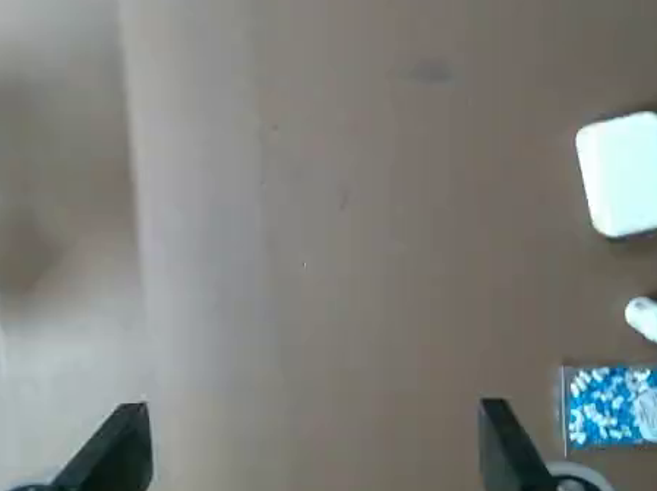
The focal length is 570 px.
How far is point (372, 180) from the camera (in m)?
0.565
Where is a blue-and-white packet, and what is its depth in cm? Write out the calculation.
Pixel: (627, 406)
Endpoints: (628, 364), (634, 446)
Apparent size = √((634 − 628)² + (446 − 364)²) = 82 px
Physical size ≈ 8.3 cm
Distance from the camera = focal length × physical size ÷ apparent size = 570 × 8.3 ÷ 82 = 57.7 cm
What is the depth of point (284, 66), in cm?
55.7
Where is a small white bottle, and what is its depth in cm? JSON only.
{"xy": [654, 320], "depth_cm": 52.1}
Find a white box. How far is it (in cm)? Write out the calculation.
Pixel: (629, 174)
Endpoints: (622, 113), (648, 233)
Apparent size = √((648 − 622)² + (233 − 113)²) = 123 px
Physical size ≈ 11.5 cm
Distance from the camera = focal length × physical size ÷ apparent size = 570 × 11.5 ÷ 123 = 53.3 cm
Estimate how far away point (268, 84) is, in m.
0.560
